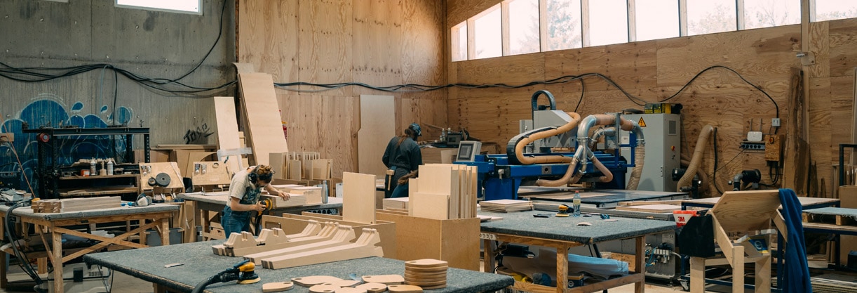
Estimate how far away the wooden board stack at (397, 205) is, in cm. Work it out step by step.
Edges: (382, 203), (408, 203)
Physical size ≈ 17.9 cm
Size in the image = 408 − 382 = 26 px
Focal length ≈ 750 px
Depth = focal length × physical size / size in the image = 750 × 17.9 / 26 = 516.3 cm
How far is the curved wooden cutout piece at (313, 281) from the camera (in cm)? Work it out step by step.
Edges: (293, 282), (340, 278)
Physical size ≈ 19.0 cm
Size in the image = √((340 − 293)² + (282 − 278)²) = 47 px
Depth = focal length × physical size / size in the image = 750 × 19.0 / 47 = 303.2 cm
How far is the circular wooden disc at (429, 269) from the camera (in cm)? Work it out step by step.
Edges: (404, 269), (448, 268)
Physical size ≈ 17.3 cm
Size in the image = √((448 − 404)² + (269 − 268)²) = 44 px
Depth = focal length × physical size / size in the image = 750 × 17.3 / 44 = 294.9 cm
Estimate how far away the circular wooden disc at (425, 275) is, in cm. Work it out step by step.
Edges: (404, 275), (446, 275)
Physical size ≈ 17.0 cm
Size in the image = 446 − 404 = 42 px
Depth = focal length × physical size / size in the image = 750 × 17.0 / 42 = 303.6 cm
